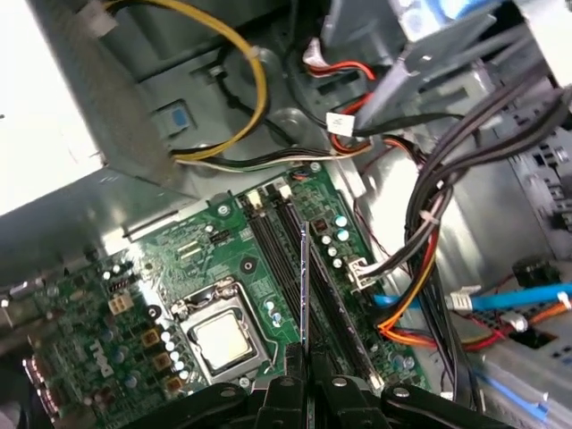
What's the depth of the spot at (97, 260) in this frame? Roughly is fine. 25 cm
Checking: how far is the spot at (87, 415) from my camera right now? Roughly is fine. 24 cm
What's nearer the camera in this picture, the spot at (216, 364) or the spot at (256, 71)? the spot at (256, 71)
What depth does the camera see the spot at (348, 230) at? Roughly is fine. 26 cm
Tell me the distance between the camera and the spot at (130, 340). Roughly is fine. 25 cm
